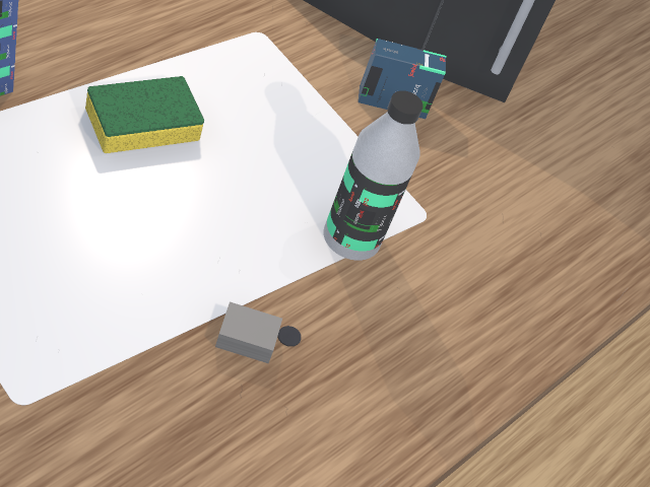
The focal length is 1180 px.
### So which is further, the box at pixel (401,74) or the coin at pixel (289,336)?
the box

### Estimate the true distance between the block at pixel (249,333) and the bottle at pixel (375,180).
approximately 0.184 metres

### What depth does the camera see the bottle at pixel (375,180) at?
approximately 1.099 metres

### Distance of the block at pixel (249,333) from the lens?
approximately 1.073 metres

